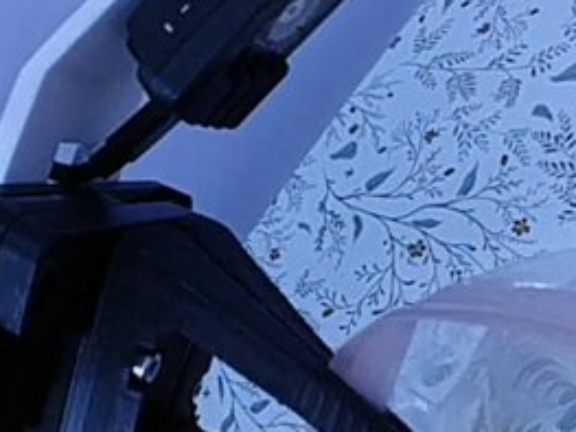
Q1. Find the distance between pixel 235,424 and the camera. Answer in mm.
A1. 627 millimetres

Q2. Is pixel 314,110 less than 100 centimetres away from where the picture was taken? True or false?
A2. True

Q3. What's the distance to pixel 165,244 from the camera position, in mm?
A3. 151 millimetres

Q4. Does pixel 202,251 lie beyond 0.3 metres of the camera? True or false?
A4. False

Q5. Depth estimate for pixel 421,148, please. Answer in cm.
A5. 62.4 centimetres

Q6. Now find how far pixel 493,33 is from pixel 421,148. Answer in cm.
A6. 12.3 centimetres

